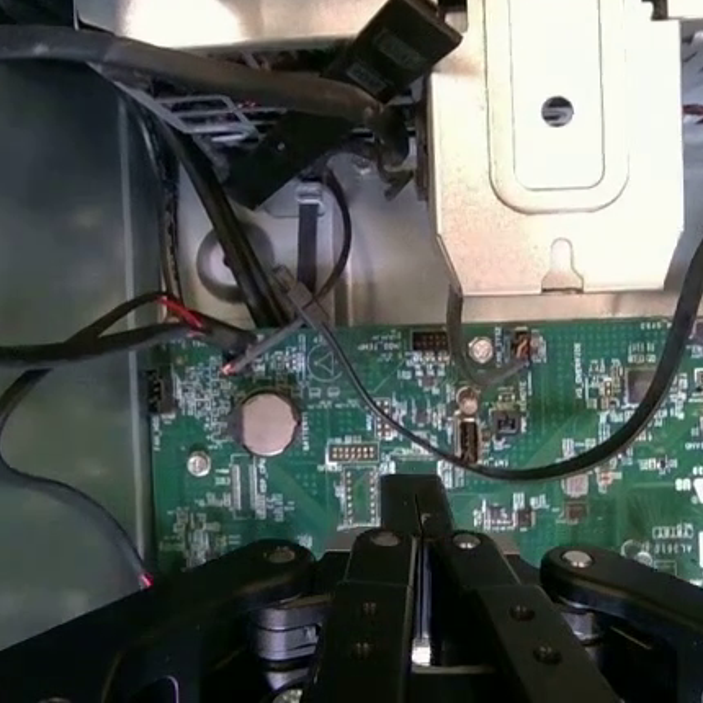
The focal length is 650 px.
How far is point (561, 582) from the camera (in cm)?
10.1
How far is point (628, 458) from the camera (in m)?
0.205
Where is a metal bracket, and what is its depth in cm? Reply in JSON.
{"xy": [556, 121], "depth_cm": 12.5}
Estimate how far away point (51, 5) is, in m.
0.138
